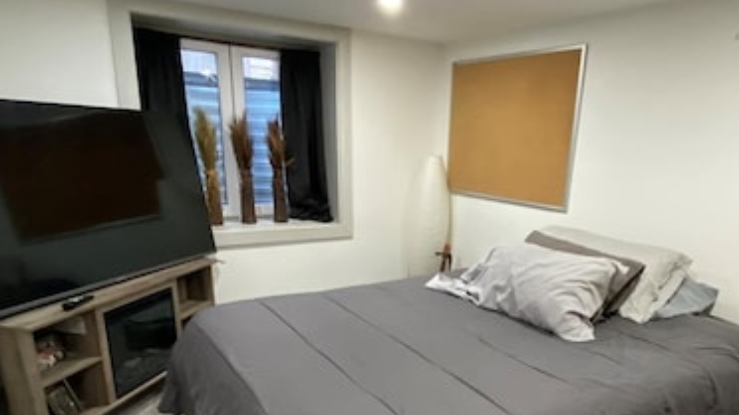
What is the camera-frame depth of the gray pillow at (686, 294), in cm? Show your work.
Edges: (692, 276), (655, 319)
Physical span across the view ≈ 26.0 cm
Span in the image = √((692 - 655)² + (319 - 276)²) = 57 px
Focal length ≈ 520 px
Depth = focal length · physical span / span in the image = 520 · 26.0 / 57 = 237.2 cm
